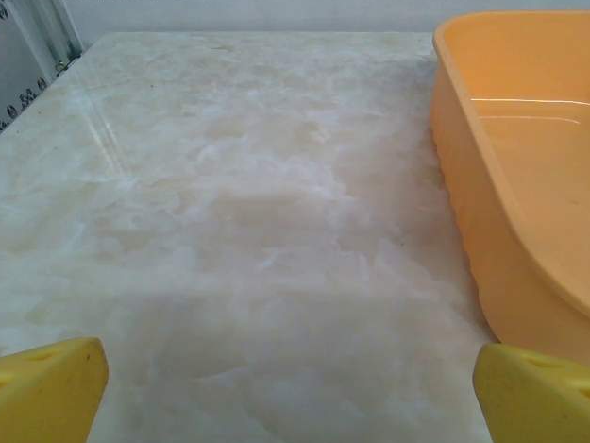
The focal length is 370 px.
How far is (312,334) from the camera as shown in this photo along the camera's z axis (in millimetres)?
169

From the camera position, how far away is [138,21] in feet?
1.35

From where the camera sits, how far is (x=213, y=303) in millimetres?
181

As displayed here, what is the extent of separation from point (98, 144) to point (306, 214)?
172 millimetres

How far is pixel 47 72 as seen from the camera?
0.42 m

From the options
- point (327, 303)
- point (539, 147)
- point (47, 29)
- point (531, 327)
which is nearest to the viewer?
point (531, 327)

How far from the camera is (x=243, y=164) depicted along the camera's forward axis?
253 millimetres

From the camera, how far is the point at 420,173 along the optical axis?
0.24 m

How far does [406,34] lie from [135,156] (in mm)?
302

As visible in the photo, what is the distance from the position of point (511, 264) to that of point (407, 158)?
0.13m

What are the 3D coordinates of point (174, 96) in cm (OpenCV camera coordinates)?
(-10.4, -10.7, 31.7)

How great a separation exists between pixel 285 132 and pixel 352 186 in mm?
75

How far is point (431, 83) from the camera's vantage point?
32.1 cm

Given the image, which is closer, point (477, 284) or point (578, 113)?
point (477, 284)

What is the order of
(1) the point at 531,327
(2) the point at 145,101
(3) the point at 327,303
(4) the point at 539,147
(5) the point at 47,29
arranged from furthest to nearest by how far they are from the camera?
(5) the point at 47,29, (2) the point at 145,101, (4) the point at 539,147, (3) the point at 327,303, (1) the point at 531,327

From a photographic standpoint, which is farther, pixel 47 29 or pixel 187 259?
pixel 47 29

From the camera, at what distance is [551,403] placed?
6.9cm

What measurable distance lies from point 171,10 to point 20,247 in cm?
31.6

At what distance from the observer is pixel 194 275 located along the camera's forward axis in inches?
7.60

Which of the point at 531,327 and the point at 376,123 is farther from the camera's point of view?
the point at 376,123

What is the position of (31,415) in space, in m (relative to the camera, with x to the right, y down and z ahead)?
(-0.049, 0.036, 0.067)

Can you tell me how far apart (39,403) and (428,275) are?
6.60 inches

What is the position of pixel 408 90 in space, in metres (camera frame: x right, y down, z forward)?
(0.095, -0.110, 0.313)
